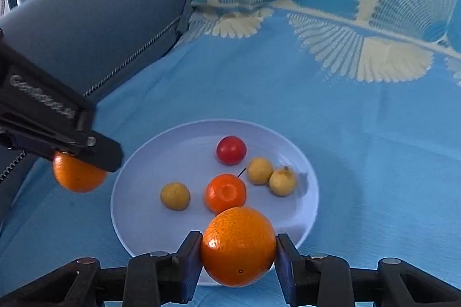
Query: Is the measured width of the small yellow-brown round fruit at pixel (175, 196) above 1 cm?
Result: yes
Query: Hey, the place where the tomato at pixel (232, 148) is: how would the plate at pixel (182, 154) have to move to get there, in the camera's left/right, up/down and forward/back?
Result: 5.3 cm right, 0.6 cm up and 1.3 cm back
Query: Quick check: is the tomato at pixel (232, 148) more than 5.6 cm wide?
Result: no
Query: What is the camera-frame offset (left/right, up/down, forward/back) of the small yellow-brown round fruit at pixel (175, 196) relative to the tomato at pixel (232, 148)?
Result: 5.2 cm left, 4.6 cm down and 3.7 cm back
